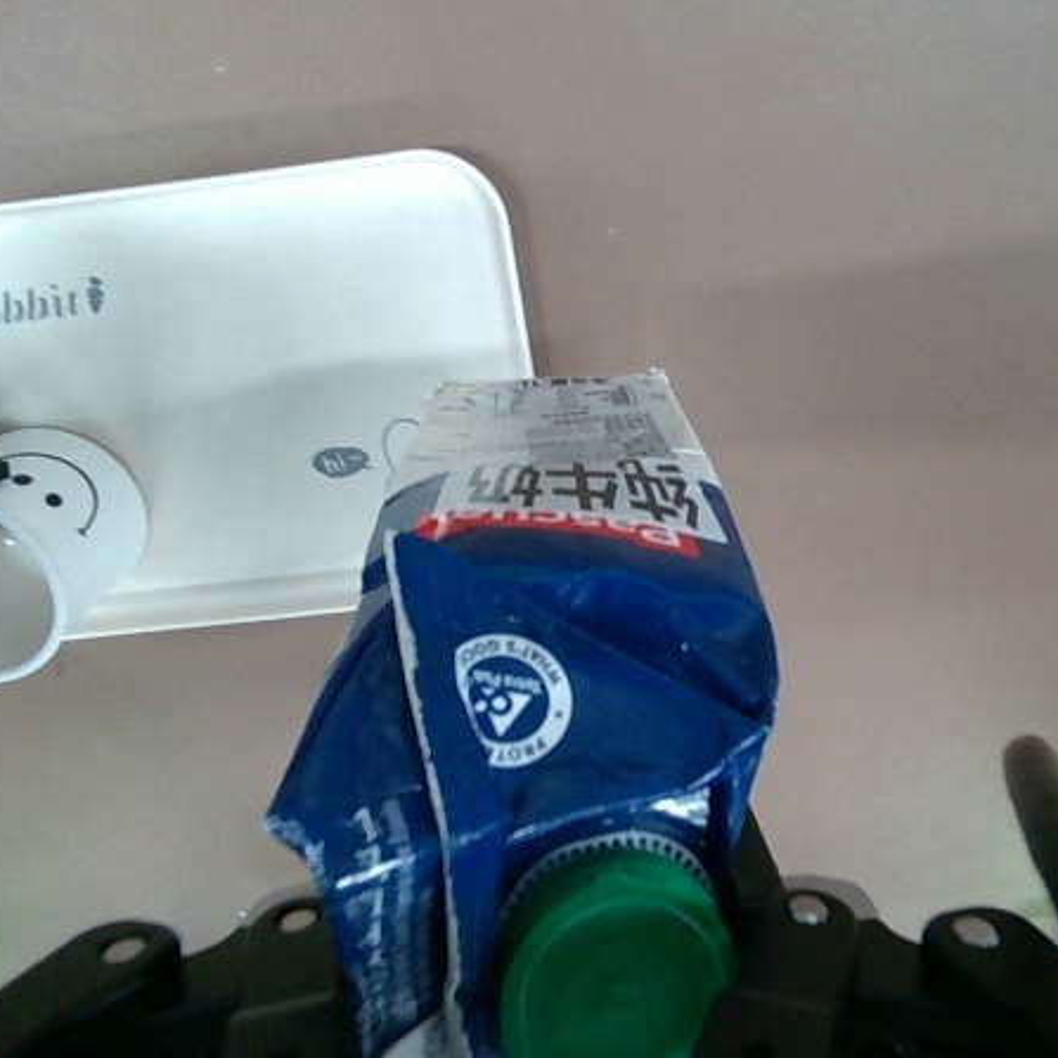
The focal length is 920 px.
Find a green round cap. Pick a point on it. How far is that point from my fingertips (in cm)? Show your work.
Where the fingertips would meet: at (572, 827), depth ≈ 16.4 cm
Green round cap: at (618, 957), depth ≈ 10.6 cm
Ahead = object depth - fingertip depth = 10.6 - 16.4 = -5.8 cm
Right of the fingertips ≈ 0.9 cm
Down from the fingertips ≈ -0.6 cm
Straight-line distance = √(ahead² + right² + down²) = √((-5.8)² + 0.9² + (-0.6)²) = 5.9 cm
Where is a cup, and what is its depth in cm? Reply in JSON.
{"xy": [50, 538], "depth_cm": 37.6}
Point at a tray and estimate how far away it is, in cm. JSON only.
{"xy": [252, 334], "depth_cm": 42.2}
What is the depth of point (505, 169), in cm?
39.6
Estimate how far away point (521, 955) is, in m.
0.104
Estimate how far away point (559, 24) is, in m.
0.371
